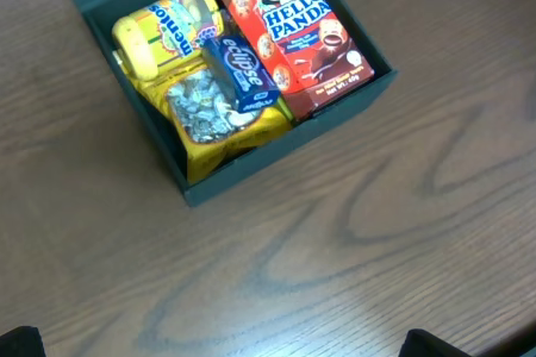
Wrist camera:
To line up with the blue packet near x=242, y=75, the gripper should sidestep right.
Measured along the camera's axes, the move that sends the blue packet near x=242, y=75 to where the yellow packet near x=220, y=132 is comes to 18 mm to the left, 47 mm down and 12 mm forward.
